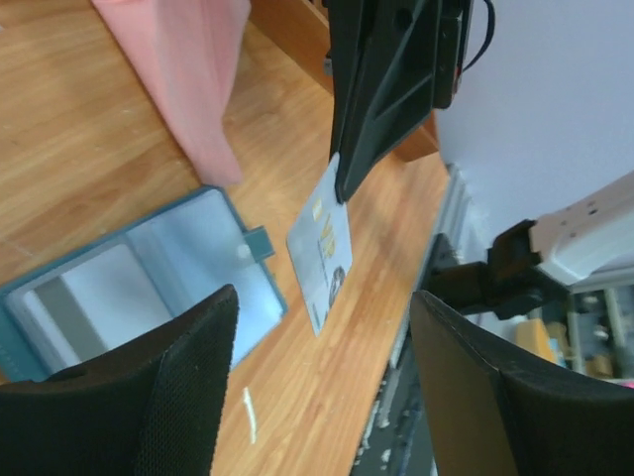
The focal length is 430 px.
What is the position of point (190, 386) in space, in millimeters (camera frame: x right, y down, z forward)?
(-29, 34, 98)

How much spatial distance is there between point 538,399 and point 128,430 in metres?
0.063

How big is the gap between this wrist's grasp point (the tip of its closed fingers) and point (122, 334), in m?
0.113

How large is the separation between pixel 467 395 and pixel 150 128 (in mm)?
236

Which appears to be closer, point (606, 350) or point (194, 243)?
point (194, 243)

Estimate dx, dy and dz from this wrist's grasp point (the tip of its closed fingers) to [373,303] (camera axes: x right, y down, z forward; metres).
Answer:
(0.053, 0.044, 0.267)

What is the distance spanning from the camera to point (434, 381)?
117mm

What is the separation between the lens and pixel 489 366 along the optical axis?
0.081 metres

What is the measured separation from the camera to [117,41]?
0.834 feet

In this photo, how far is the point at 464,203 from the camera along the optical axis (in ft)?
2.445

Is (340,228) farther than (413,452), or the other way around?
(413,452)

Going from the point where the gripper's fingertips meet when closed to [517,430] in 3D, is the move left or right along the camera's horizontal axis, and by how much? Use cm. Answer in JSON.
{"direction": "right", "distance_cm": 2.9}

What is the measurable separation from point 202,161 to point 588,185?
0.687 meters

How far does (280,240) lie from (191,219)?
9.2 cm

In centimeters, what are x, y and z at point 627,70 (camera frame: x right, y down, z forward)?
(44.4, -23.9, 59.6)

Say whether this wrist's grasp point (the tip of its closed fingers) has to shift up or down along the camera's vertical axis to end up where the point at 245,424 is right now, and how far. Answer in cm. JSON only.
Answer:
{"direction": "down", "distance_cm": 9.4}

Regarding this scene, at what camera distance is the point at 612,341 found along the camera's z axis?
13.049ft

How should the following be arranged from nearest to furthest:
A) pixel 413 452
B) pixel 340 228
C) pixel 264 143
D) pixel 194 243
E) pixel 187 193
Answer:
pixel 340 228 → pixel 194 243 → pixel 187 193 → pixel 264 143 → pixel 413 452

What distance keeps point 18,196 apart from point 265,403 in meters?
0.182

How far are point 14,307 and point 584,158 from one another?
2.534 feet

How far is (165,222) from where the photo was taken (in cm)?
23.8

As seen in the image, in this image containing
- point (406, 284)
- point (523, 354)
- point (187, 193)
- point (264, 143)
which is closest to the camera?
point (523, 354)

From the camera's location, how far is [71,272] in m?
0.193

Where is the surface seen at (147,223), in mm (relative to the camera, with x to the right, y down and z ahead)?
(-90, -8, 230)

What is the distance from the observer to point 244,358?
27.3 centimetres

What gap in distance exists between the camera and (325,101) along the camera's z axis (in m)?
0.438

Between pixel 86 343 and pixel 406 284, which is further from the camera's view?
pixel 406 284
